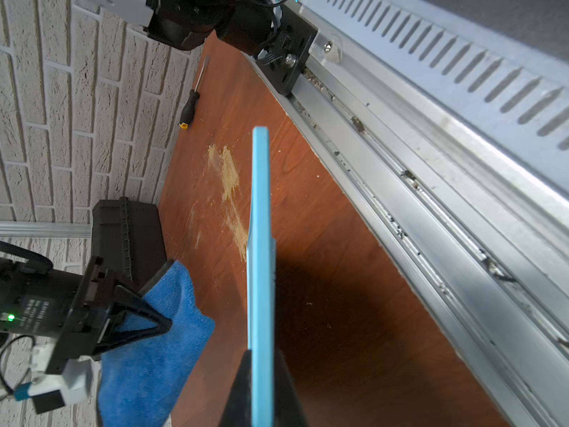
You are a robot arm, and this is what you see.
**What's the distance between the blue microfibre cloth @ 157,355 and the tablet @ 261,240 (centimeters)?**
27.9

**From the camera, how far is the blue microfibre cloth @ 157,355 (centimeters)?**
26.0

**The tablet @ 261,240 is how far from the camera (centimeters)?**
6.8

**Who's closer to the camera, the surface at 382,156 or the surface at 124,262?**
surface at 382,156

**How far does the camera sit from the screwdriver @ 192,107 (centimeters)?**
51.9

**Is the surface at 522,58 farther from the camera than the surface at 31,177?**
no

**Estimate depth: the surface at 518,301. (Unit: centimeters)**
14.2

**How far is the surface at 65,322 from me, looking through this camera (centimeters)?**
20.0

